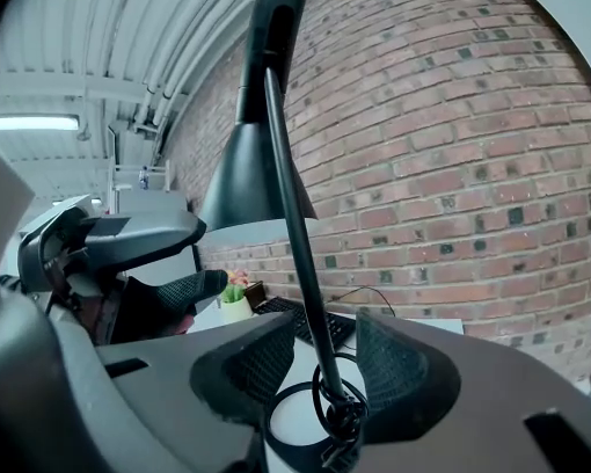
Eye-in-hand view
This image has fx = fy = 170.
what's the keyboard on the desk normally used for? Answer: typing on a computer
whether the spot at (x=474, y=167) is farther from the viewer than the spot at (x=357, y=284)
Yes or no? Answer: no
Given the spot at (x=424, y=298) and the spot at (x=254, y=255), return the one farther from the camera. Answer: the spot at (x=254, y=255)
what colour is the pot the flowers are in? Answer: the flower pot is a creamy white.
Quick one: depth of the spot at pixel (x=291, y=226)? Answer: 0.115 m
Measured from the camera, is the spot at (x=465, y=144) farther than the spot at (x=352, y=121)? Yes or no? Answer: no
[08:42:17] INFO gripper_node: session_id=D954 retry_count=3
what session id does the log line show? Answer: the session id in the log line is D954.
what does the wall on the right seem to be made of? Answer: bricks and mortar
